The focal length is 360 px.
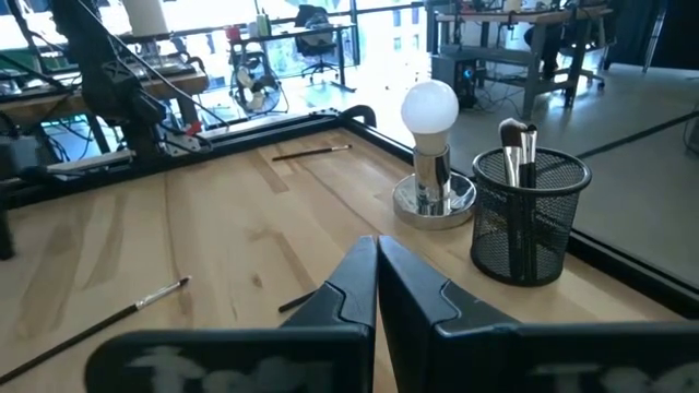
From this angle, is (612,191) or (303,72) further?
(303,72)

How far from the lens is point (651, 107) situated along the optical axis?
3126mm

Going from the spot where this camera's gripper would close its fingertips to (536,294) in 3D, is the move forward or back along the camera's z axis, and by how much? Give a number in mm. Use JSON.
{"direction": "forward", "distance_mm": 197}

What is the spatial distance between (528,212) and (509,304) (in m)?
0.081

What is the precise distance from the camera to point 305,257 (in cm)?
37.7

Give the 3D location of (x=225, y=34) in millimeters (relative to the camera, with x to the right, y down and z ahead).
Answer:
(-1240, -1624, 3595)

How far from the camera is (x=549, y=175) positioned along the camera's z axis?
1.009 ft

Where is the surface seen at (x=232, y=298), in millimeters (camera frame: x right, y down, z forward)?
(-108, 98, 332)

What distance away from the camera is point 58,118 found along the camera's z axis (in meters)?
1.354

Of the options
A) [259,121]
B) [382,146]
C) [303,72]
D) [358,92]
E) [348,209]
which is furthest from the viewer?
[303,72]

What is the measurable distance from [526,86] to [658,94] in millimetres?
1491

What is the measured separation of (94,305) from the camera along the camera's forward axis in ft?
1.109

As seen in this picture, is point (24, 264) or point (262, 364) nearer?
point (262, 364)

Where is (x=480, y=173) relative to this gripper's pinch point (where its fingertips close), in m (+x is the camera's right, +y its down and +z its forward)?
(0.103, -0.036, 0.194)

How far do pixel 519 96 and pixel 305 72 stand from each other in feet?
8.398

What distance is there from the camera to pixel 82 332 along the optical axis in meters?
0.308

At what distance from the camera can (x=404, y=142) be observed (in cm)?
59.6

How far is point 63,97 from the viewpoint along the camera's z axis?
52.48 inches

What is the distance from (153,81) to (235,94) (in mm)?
2431

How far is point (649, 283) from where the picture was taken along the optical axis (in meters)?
0.290

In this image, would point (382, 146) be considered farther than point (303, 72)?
No

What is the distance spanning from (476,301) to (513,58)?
11.553 ft

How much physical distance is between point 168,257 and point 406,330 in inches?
15.28

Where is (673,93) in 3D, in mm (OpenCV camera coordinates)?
(3146, -970, 3395)

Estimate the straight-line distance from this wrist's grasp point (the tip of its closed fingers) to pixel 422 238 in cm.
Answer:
28.8

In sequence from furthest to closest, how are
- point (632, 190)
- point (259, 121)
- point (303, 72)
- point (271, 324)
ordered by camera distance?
point (303, 72)
point (632, 190)
point (259, 121)
point (271, 324)

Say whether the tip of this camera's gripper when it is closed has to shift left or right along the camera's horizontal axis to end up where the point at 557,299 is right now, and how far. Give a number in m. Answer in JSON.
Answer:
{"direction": "right", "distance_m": 0.167}
